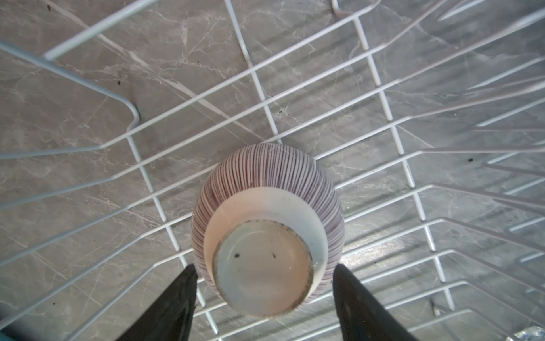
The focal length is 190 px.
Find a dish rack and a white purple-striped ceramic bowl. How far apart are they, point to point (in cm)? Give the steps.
Dish rack: at (445, 308), depth ~ 17.7 cm
White purple-striped ceramic bowl: at (267, 189), depth ~ 10.2 cm
Gap across the image ~ 20.1 cm
Depth gap = 17.7 - 10.2 = 7.5 cm
Distance = sqrt(gap across the image**2 + depth gap**2) = sqrt(20.1**2 + 7.5**2) = 21.5 cm
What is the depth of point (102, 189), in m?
0.18
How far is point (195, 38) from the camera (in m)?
0.17
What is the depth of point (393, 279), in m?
0.18
